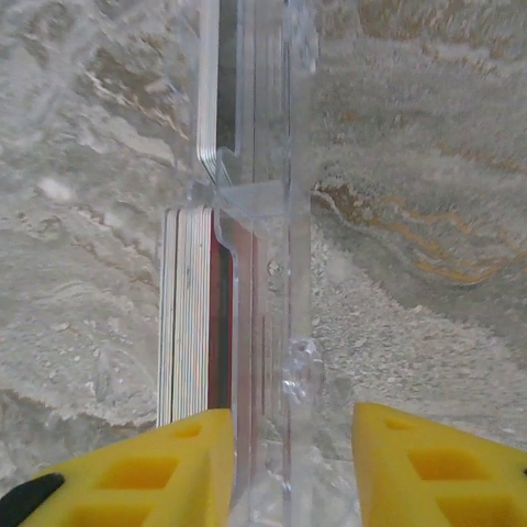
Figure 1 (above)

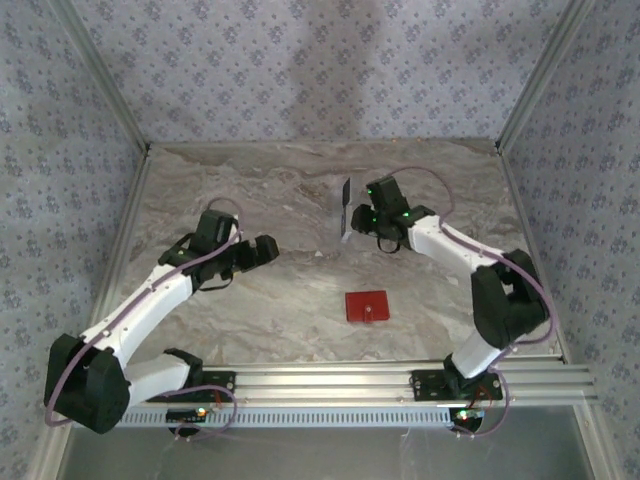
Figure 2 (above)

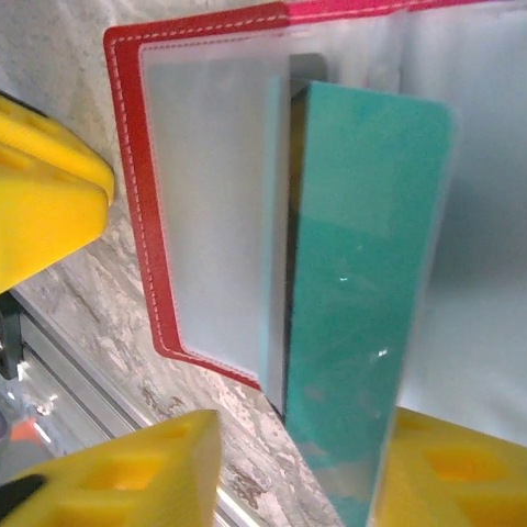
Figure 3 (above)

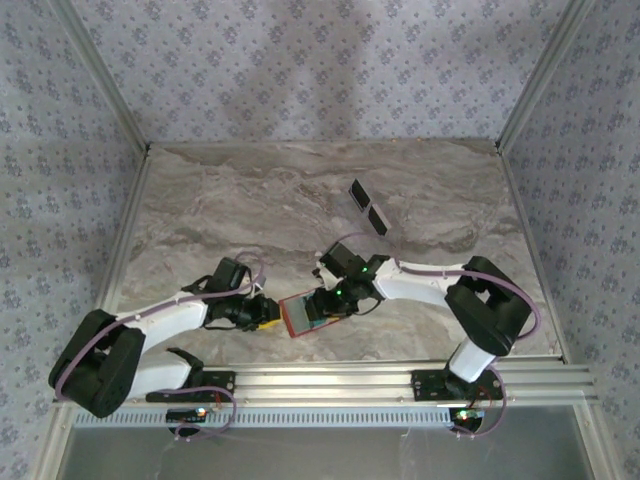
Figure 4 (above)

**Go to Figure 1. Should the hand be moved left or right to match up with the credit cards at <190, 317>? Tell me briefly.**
Easy: left.

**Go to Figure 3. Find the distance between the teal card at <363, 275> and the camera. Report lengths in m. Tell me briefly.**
Around 0.068 m.

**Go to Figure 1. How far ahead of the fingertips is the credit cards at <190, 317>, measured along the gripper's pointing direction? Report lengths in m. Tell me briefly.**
About 0.028 m, forward only.

